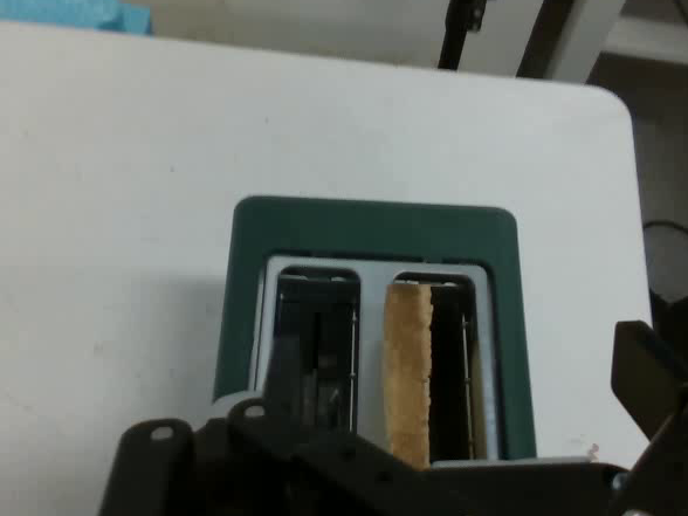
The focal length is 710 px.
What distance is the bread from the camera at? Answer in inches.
About 8.9 inches.
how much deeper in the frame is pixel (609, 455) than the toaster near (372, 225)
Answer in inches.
4.8 inches farther.
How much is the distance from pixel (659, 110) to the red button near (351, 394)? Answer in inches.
I can't find the red button in this picture.
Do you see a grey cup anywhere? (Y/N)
N
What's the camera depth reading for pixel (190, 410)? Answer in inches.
That's 16.8 inches.
